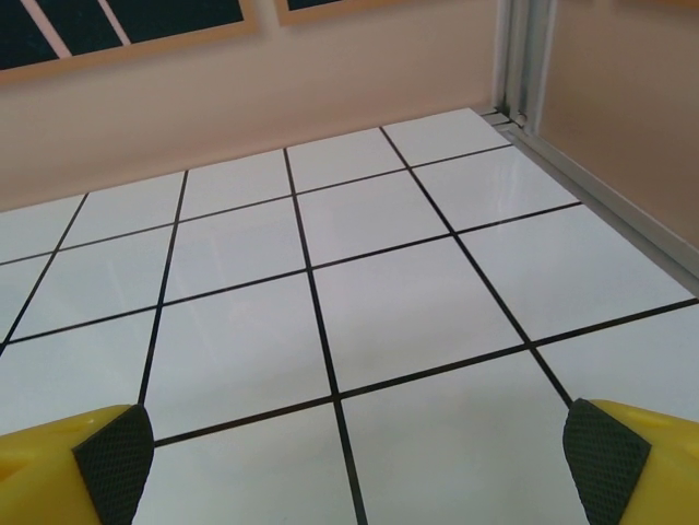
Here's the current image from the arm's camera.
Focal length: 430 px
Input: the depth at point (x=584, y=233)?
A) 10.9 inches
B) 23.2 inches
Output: A
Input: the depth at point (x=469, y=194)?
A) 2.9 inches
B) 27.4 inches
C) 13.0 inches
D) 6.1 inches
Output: C
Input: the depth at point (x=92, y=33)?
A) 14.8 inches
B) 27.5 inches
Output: A
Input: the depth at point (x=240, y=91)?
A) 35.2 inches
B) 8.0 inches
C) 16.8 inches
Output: C
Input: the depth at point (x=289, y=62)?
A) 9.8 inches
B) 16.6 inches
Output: B
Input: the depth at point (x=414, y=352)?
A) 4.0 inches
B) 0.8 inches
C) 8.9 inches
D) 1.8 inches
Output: C
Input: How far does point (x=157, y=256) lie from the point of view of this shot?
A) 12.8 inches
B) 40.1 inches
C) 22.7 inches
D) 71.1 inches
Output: A
